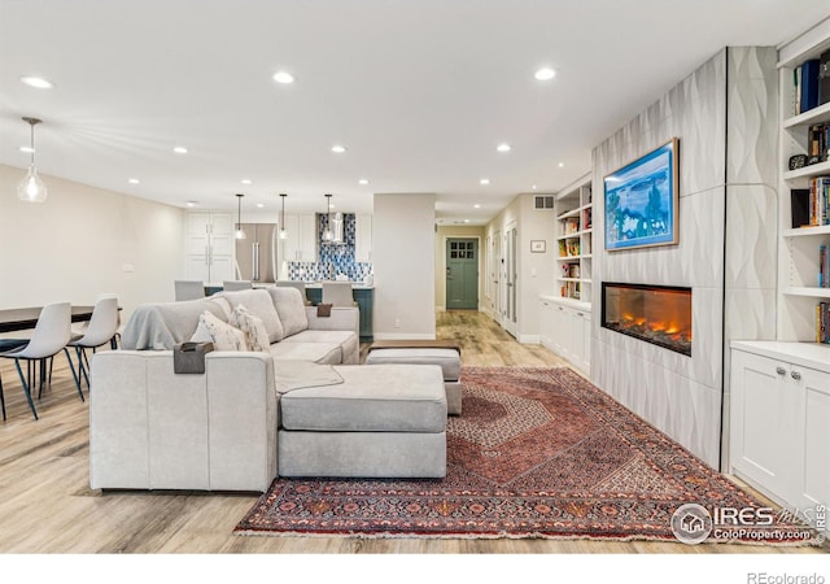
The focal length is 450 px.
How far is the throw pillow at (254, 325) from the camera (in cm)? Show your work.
Edges: (240, 304), (263, 351)
Actual size ≈ 40.4 cm
Size in pixels = √((263 - 240)² + (351 - 304)²) = 52 px
Depth = focal length · actual size / size in pixels = 450 · 40.4 / 52 = 349.6 cm
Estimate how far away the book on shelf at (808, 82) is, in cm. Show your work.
Edges: (807, 60), (807, 111)
Actual size ≈ 27.8 cm
Size in pixels = 111 - 60 = 51 px
Depth = focal length · actual size / size in pixels = 450 · 27.8 / 51 = 245.3 cm
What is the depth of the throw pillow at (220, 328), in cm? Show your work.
Edges: (196, 327), (247, 347)
Actual size ≈ 34.5 cm
Size in pixels = √((247 - 196)² + (347 - 327)²) = 55 px
Depth = focal length · actual size / size in pixels = 450 · 34.5 / 55 = 282.3 cm
